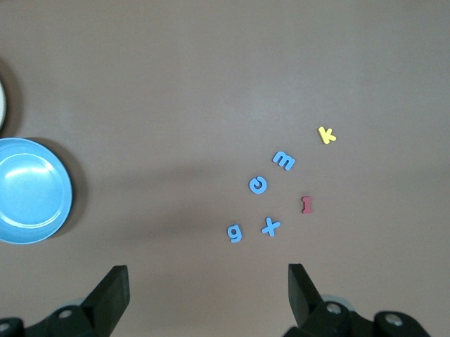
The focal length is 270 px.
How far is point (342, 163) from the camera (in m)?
0.51
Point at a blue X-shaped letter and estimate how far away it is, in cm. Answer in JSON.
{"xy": [271, 226], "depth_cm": 51.7}
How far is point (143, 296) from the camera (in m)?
0.54
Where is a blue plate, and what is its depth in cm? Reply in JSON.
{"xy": [35, 180], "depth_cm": 51.2}
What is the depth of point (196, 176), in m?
0.51
